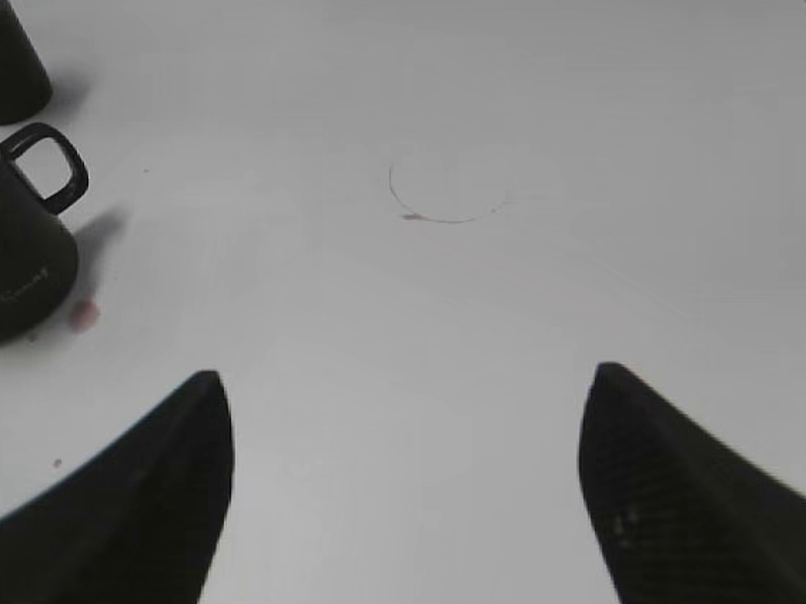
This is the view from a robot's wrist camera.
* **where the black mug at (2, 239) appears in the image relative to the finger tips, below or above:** Above.
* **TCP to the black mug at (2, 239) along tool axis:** 22.8 centimeters.
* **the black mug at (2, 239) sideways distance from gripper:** Left 19.5 centimeters.
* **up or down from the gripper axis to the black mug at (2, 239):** Down.
